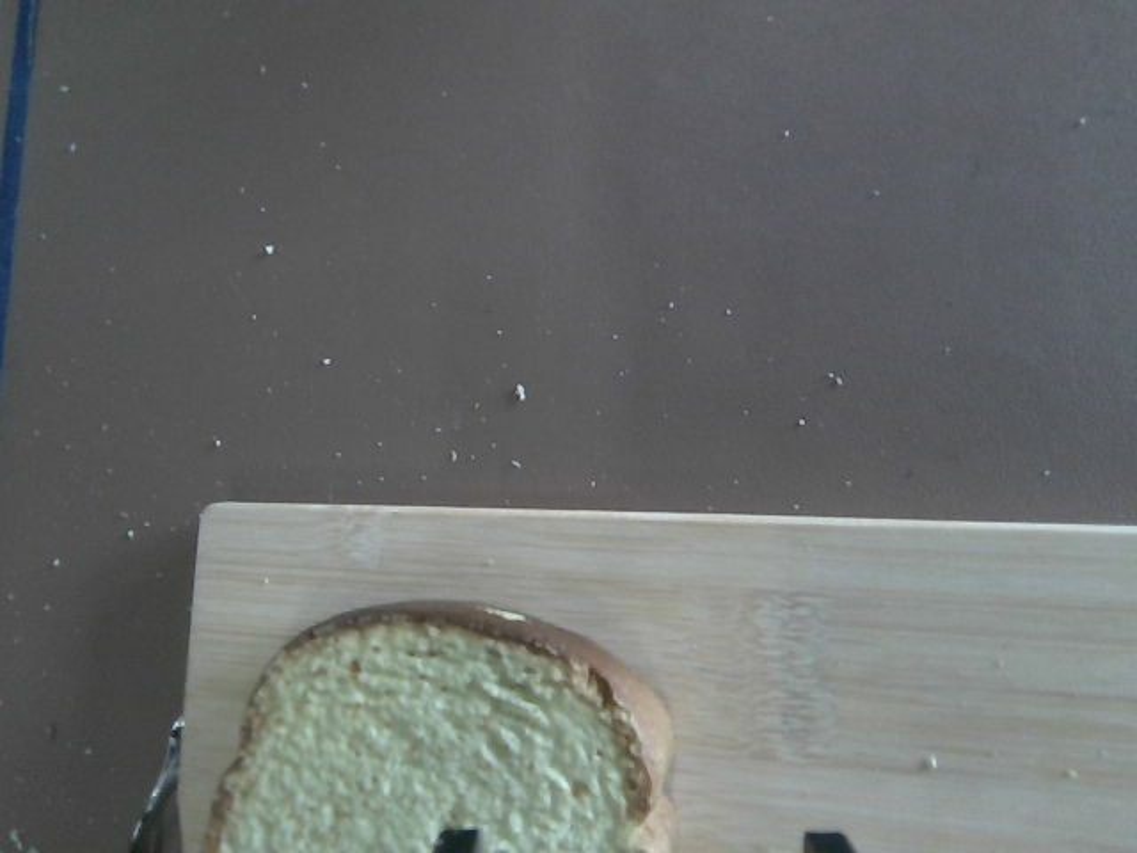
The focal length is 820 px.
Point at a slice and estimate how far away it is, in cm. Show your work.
Location: (413, 720)
Opposite edges: (246, 727), (668, 727)
Size in the image = 668 − 246 = 422 px
Physical size ≈ 10.4 cm
Distance from the camera = focal length × physical size ÷ size in the image = 820 × 10.4 ÷ 422 = 20.2 cm
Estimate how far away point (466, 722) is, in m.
0.190
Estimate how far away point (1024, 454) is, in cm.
19.9
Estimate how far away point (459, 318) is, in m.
0.243
